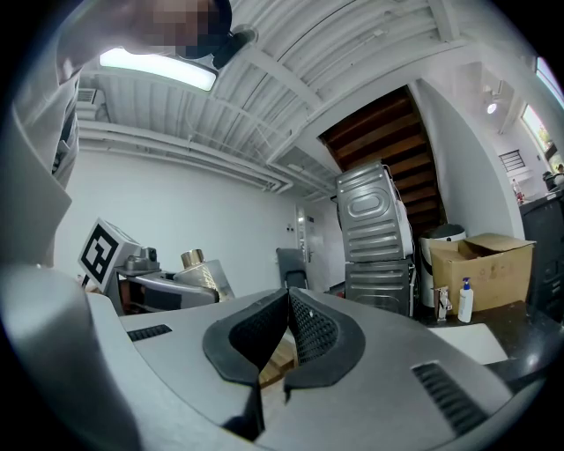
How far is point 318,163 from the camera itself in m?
2.311

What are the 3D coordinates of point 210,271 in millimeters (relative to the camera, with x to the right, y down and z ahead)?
(-89, 55, 138)

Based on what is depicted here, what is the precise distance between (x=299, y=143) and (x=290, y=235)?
1.669 meters

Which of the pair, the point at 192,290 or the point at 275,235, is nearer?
the point at 192,290

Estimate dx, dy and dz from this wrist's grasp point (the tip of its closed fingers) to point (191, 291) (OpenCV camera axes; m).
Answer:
(-0.083, 0.011, -0.003)

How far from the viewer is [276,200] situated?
2605 mm

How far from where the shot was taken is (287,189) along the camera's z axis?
2.890 m

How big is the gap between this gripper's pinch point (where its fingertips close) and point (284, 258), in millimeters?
2130

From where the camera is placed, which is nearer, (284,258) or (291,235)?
(284,258)

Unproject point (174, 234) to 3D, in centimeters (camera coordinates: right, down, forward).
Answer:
(-139.9, 12.7, 136.2)

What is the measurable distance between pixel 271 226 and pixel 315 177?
118.3 cm

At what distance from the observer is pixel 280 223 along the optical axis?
2543 millimetres

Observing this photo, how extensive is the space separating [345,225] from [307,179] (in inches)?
58.01

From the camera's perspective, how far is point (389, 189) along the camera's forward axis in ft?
2.798

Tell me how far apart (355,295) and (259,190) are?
7.112 feet

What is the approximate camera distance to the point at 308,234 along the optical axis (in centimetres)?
284.9

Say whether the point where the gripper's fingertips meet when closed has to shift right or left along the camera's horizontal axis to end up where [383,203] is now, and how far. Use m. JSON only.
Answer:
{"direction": "right", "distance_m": 0.748}

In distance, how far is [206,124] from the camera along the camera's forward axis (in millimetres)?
1355

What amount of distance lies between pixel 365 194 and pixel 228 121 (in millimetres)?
1804

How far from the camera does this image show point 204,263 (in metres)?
0.141

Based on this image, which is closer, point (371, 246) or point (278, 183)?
point (371, 246)

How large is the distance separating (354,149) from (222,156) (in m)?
1.742

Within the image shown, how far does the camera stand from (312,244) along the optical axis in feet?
9.374

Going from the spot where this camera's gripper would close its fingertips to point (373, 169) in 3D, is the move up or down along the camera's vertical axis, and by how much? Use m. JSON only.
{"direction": "up", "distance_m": 0.514}

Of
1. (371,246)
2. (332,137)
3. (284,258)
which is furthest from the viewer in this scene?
(284,258)

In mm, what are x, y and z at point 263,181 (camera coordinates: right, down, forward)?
(-435, -809, 2376)

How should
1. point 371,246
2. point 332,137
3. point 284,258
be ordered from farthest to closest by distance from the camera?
1. point 284,258
2. point 332,137
3. point 371,246
